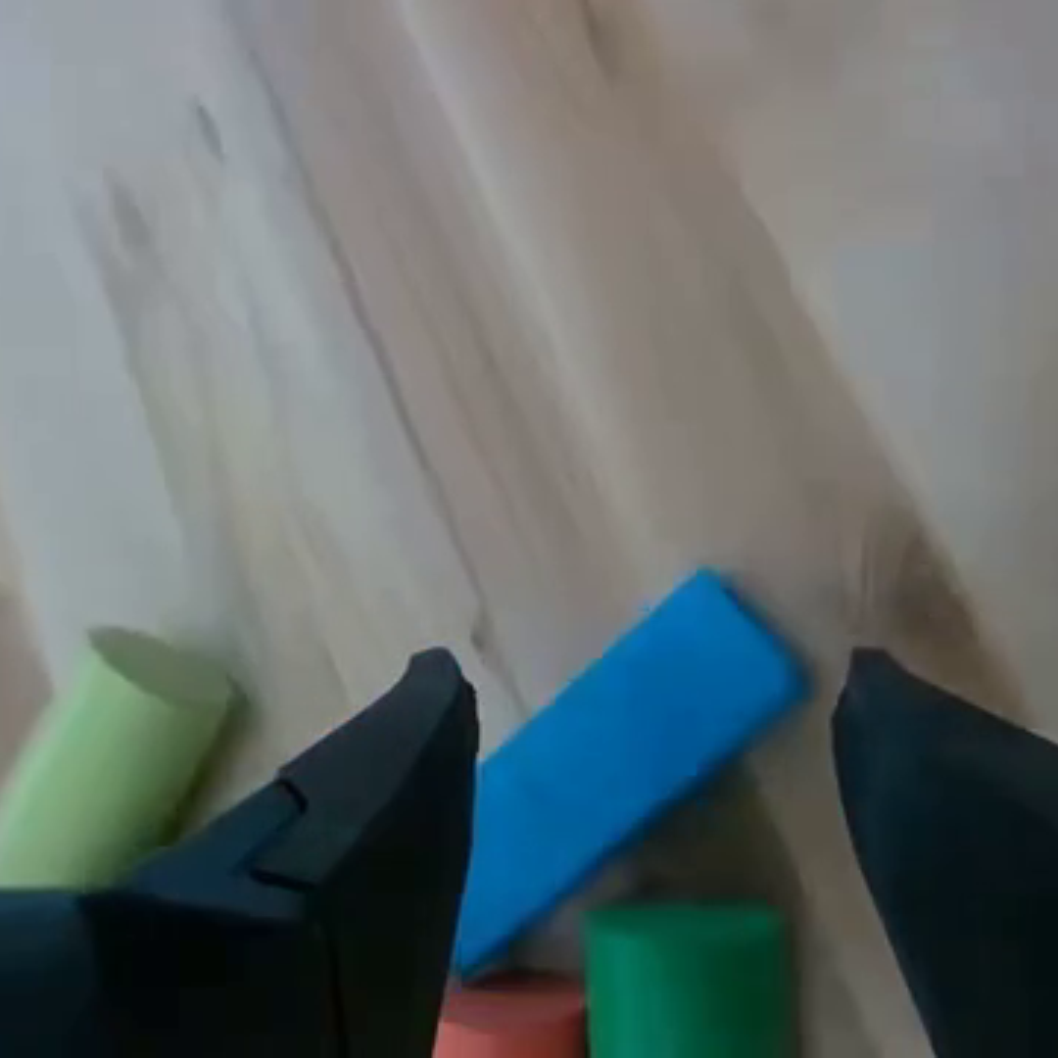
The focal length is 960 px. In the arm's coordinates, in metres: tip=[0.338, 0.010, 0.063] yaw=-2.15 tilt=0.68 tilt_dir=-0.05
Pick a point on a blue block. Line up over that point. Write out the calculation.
Blue block: at (621, 753)
Where the gripper would land: (731, 716)
Gap right in the image ~ -0.018 m
Gap up in the image ~ -0.006 m
Image right, in the arm's axes = (cos(yaw), sin(yaw)) = (cos(-2.15), sin(-2.15)) = (-0.547, -0.837)
Image up, in the arm's axes = (-sin(yaw), cos(yaw)) = (0.837, -0.547)
Move = gap right * image right + gap up * image up = -0.018 * (-0.547, -0.837) + (-0.006) * (0.837, -0.547) = (0.005, 0.018) m
Target = tip + move = (0.338, 0.010) + (0.005, 0.018) = (0.343, 0.028) m
Length of the move = sqrt(0.005**2 + 0.018**2) = 0.019 m
Lined up to begin with (within 0.02 m)? 0.019 < 0.02, so yes
